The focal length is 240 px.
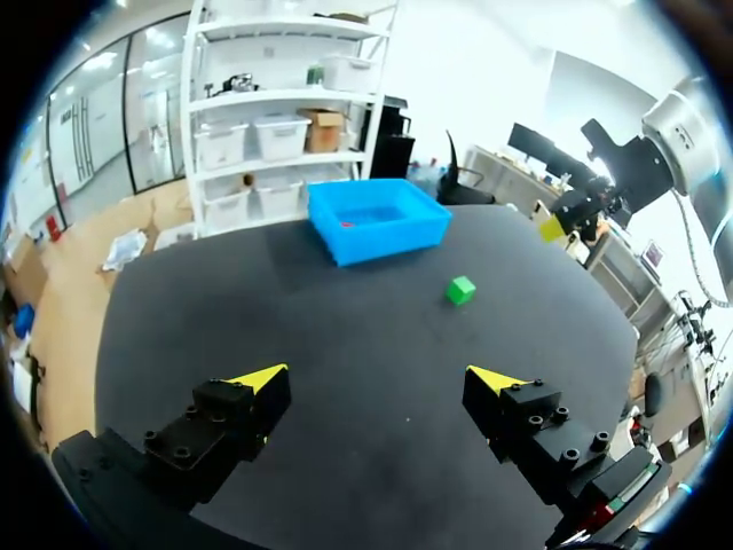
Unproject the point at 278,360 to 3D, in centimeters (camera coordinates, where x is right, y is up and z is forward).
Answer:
(-11.1, -9.1, 24.8)

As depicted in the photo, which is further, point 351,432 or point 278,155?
point 278,155

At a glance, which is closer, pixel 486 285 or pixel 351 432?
pixel 351 432

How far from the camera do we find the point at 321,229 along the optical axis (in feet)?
1.321

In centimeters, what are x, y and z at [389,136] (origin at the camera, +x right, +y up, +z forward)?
(9.3, 102.6, 151.0)

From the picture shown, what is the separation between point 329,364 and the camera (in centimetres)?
25.7

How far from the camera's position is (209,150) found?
90.4 centimetres

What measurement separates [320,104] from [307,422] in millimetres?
1908

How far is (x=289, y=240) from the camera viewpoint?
15.88 inches

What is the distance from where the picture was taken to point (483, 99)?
189.9 centimetres

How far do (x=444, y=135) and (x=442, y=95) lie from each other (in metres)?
0.442

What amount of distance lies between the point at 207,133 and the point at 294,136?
1.617 feet

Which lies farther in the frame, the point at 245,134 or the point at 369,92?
the point at 369,92

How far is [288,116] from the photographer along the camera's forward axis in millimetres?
1179

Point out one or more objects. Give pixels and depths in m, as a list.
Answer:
- green cube [460,290]: 0.349 m

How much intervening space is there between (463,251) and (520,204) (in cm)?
264.8

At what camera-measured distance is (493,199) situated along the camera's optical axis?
1445mm

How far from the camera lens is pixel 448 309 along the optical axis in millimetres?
352
